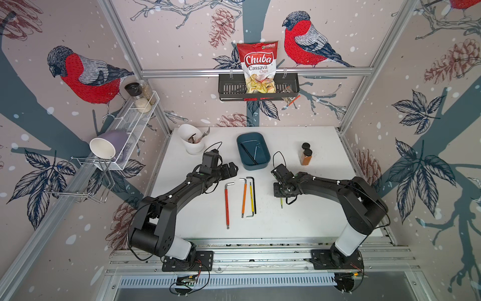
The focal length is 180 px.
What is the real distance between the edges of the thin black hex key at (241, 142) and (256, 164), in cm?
17.7
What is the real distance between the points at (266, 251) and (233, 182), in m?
0.355
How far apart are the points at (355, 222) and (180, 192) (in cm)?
49.7
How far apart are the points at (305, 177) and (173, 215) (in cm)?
45.3
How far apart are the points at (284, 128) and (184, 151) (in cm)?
67.8
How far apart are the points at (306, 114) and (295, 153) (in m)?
0.297
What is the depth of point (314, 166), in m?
1.060
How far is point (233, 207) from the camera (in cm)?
89.2
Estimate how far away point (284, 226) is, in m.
0.843
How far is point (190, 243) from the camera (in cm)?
66.0
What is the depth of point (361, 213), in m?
0.471
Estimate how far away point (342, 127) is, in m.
1.234
